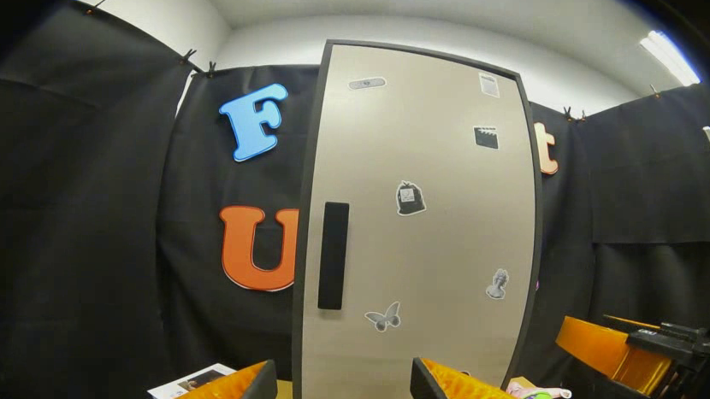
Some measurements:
Depth reading at the point at (526,350)?

736 mm

Report the depth value at the point at (585,281).

800 mm

Compare the point at (232,200) with the point at (318,63): which one is closer to the camera?

The point at (232,200)

What's the distance between the point at (547,166) and the point at (585,281)?

573 mm

